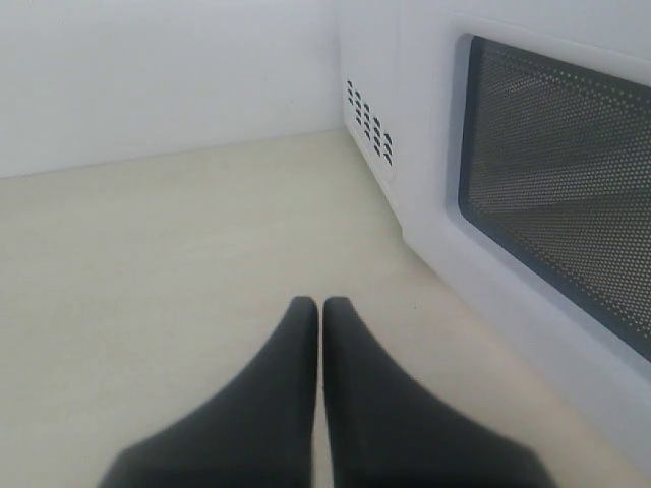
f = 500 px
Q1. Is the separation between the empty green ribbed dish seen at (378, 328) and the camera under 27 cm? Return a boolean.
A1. empty green ribbed dish not visible

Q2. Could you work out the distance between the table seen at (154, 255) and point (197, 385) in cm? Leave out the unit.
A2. 17.3

